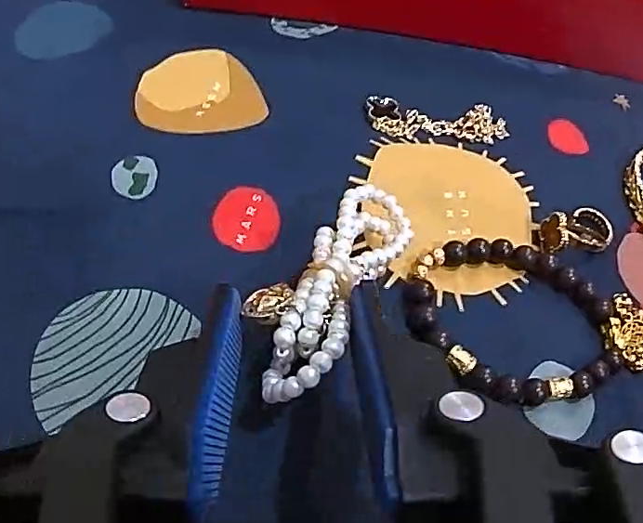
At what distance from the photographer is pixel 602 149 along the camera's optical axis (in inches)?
8.54

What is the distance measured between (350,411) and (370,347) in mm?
44

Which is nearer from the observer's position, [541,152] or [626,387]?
[626,387]

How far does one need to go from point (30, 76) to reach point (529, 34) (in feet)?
0.684

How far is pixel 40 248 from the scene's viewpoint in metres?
0.143

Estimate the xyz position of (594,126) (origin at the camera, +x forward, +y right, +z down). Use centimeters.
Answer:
(22.3, 11.9, -5.4)

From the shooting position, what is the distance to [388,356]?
0.097m

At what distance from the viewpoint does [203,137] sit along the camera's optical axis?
178mm

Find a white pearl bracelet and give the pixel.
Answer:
[338,281]

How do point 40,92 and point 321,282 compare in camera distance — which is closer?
point 321,282

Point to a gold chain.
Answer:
[436,124]

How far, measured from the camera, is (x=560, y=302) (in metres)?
0.169

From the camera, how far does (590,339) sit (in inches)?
6.41

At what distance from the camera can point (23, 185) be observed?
0.502ft

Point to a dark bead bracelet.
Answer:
(524, 318)

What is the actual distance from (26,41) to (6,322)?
123mm

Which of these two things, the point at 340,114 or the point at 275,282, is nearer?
the point at 275,282

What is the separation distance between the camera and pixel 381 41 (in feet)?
0.739

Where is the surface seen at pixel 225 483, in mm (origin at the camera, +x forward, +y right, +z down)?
(122, -21, 51)

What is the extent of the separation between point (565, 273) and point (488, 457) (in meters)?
0.112
